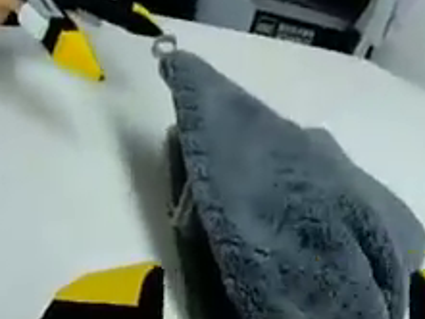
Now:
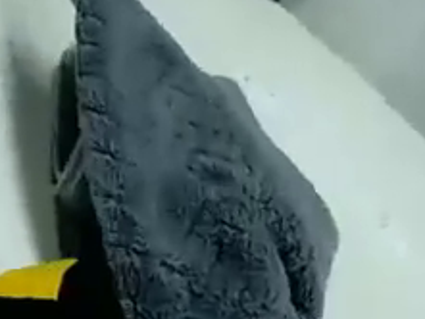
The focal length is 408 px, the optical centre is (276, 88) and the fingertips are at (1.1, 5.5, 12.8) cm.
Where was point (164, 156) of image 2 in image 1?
[254, 179]
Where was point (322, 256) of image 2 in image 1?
[402, 242]
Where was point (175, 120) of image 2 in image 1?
[262, 152]
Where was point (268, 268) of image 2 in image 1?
[346, 249]
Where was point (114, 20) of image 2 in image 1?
[204, 90]
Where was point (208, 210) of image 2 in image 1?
[293, 211]
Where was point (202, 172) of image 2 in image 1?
[286, 186]
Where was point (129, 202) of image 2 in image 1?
[229, 212]
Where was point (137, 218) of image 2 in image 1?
[235, 222]
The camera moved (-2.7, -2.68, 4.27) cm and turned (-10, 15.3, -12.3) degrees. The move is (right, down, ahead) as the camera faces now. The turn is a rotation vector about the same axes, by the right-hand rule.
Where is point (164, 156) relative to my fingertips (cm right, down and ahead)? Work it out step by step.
Match in image 1: (254, 179)
Lens distortion: small
With the camera's turn undone = (254, 179) rotated by (10, -15.3, 12.3) degrees = (130, 91)
Disparity in y = 91 - 156 = -65 px
Pixels from centre = 91 - 88 = 3 px
Depth = (focal length * move down - pixels from centre * move ahead) / disparity = (408 * (-2.68) - 3 * 4.27) / (-65) = (-1093.44 - 12.81) / (-65) = -1106.25 / (-65) = 17.0 cm
Right of the camera ~ -4.8 cm
Down from the camera ~ 2.9 cm
From the fingertips = (right, down, depth) - fingertips = (-4.8, 2.9, 17.0) - (1.1, 5.5, 12.8) = (-5.9, -2.6, 4.2) cm
Between the fingers? no
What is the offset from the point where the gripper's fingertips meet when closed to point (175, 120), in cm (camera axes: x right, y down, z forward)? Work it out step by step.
Match in image 1: (262, 152)
Lens distortion: small
With the camera's turn undone = (262, 152) rotated by (10, -15.3, 12.3) degrees = (144, 65)
Disparity in y = 65 - 120 = -55 px
Pixels from centre = 65 - 88 = -23 px
Depth = (focal length * move down - pixels from centre * move ahead) / disparity = (408 * (-2.68) - (-23) * 4.27) / (-55) = (-1093.44 - (-98.21)) / (-55) = -995.23 / (-55) = 18.1 cm
Right of the camera = (x - centre x) * depth / focal length = (175 - 276) * 18.1 / 408 = -4.5 cm
Down from the camera = (y - centre y) * depth / focal length = (120 - 88) * 18.1 / 408 = 1.4 cm
From the fingertips = (right, down, depth) - fingertips = (-4.5, 1.4, 18.1) - (1.1, 5.5, 12.8) = (-5.6, -4.1, 5.3) cm
Between the fingers? no
